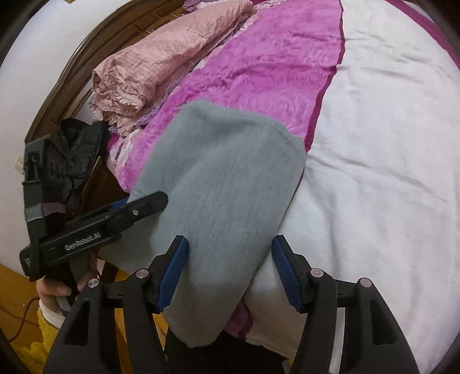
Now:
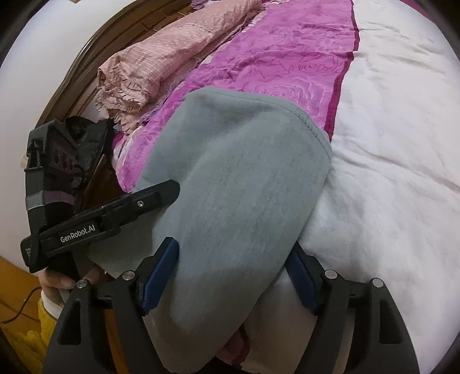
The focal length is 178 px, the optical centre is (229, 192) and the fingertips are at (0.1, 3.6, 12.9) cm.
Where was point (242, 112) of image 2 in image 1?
[230, 125]
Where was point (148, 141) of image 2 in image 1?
[149, 145]
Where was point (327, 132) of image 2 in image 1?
[308, 141]
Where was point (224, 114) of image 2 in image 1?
[215, 126]
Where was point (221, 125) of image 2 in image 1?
[212, 135]
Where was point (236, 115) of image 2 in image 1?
[225, 127]
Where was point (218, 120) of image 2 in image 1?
[210, 131]
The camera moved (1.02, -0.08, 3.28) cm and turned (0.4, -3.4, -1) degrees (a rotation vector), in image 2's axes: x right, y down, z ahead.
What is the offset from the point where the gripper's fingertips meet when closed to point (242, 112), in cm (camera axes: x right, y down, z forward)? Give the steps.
Same point in image 1: (230, 125)
Lens distortion: too large to triangulate
Estimated depth: about 11.2 cm
Right of the camera: about 0.8 cm
Down from the camera: about -5.5 cm
From the fingertips = (right, down, depth) - fingertips = (0.8, -5.5, 11.2) - (0.1, 3.6, 12.9) = (0.7, -9.1, -1.7) cm
Is that point where the fingertips would close? no
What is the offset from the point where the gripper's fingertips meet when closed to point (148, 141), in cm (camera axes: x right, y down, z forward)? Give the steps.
Same point in image 1: (149, 145)
Lens distortion: significant, but it mostly cancels in the depth
Without the rotation = (149, 145) rotated by (-0.4, 3.4, 1) degrees = (162, 146)
Disparity in x = 162 - 148 = 14 px
Pixels from centre = 162 - 229 = -67 px
Depth = (focal length * move right - pixels from centre * move ahead) / disparity = (178 * 1.02 - (-67) * 3.28) / 14 = (181.56 - (-219.76)) / 14 = 401.32 / 14 = 28.7 cm
Right of the camera: about -14.6 cm
Down from the camera: about -9.2 cm
From the fingertips = (right, down, depth) - fingertips = (-14.6, -9.2, 28.7) - (0.1, 3.6, 12.9) = (-14.7, -12.8, 15.8) cm
Is that point where the fingertips would close? no
